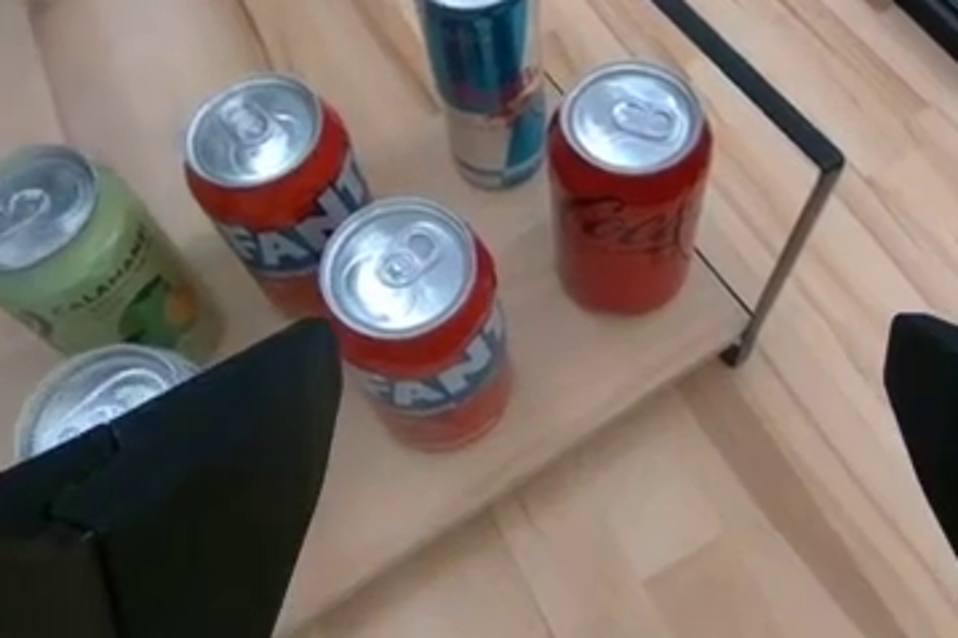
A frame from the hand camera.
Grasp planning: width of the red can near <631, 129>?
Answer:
Approx. 5.9 centimetres
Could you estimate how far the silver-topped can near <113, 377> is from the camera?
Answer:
Approx. 28.7 centimetres
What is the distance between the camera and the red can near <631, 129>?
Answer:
Approx. 33.0 centimetres
